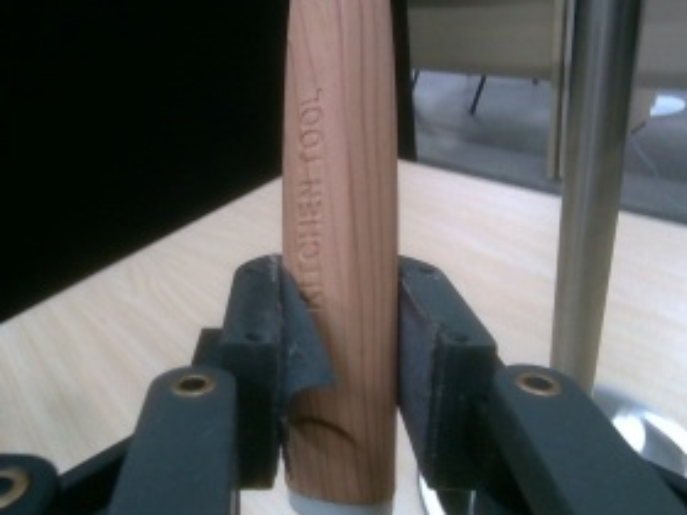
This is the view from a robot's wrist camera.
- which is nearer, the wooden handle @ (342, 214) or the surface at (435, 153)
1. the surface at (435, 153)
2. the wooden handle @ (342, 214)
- 2
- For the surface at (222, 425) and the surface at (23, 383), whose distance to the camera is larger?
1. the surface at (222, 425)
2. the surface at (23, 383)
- 2
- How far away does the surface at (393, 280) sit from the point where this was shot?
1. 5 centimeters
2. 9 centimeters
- 2
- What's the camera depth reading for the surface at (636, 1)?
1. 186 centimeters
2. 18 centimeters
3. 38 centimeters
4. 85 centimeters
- 2
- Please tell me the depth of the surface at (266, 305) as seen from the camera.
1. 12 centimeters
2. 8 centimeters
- 2
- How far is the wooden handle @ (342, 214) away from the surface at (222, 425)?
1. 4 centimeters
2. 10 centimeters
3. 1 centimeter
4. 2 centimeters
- 1
